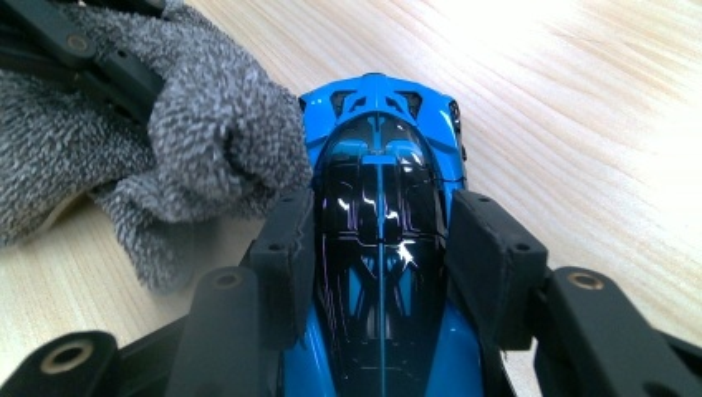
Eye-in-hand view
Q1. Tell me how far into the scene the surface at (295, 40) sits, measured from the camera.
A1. 203 millimetres

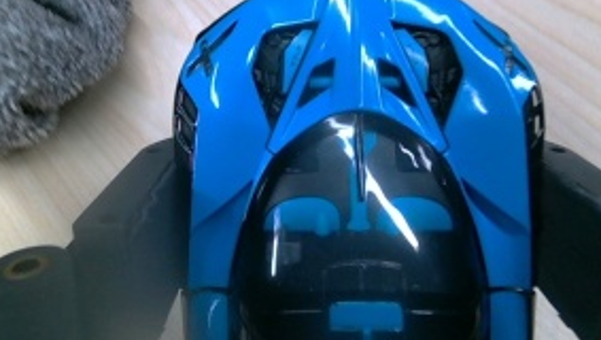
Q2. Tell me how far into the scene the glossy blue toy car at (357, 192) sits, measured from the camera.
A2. 70 millimetres

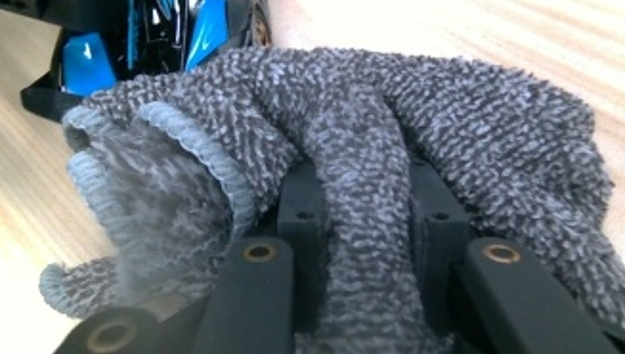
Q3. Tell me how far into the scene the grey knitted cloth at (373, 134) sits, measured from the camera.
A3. 81 millimetres

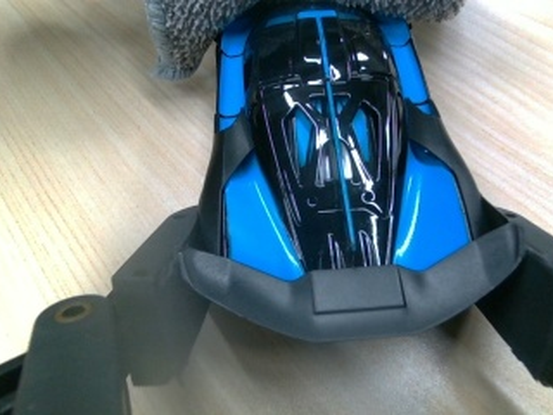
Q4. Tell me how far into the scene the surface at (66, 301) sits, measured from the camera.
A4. 64 millimetres

